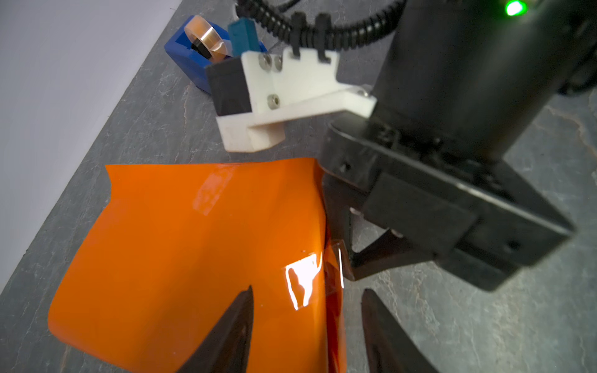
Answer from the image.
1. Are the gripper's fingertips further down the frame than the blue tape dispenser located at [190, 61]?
Yes.
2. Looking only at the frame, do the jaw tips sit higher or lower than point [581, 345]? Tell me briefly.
The jaw tips are higher in the frame.
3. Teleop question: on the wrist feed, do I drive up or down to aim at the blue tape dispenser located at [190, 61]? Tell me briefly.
Needs to go up.
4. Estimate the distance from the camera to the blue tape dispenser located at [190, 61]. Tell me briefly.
That's 24.8 centimeters.
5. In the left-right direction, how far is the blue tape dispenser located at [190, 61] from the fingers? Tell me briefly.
About 12.8 centimeters left, I think.
